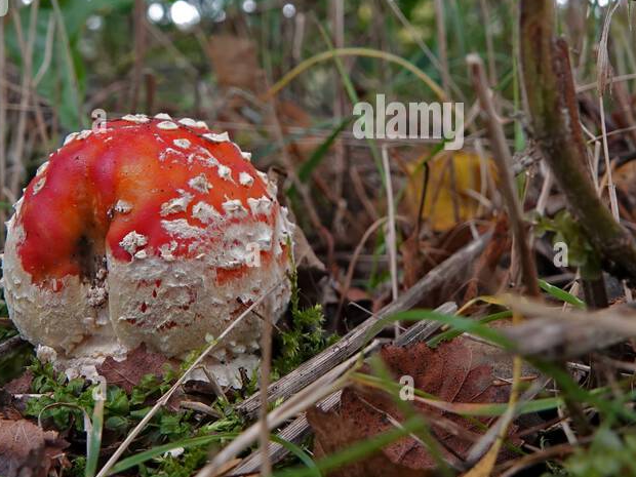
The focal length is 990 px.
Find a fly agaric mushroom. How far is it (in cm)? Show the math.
Location: (149, 247)
Endpoints: (4, 257), (289, 239)
Size in the image = √((289 − 4)² + (257 − 239)²) = 286 px
True size ≈ 6.1 cm
Depth = focal length × true size / size in the image = 990 × 6.1 / 286 = 21.1 cm
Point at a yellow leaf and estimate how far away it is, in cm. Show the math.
Location: (448, 189)
Endpoints: (403, 210), (495, 167)
Size in the image = √((495 − 403)² + (210 − 167)²) = 102 px
True size ≈ 3.0 cm
Depth = focal length × true size / size in the image = 990 × 3.0 / 102 = 29.1 cm
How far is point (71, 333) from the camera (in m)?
0.214
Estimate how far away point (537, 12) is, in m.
0.145
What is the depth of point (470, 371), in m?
0.192
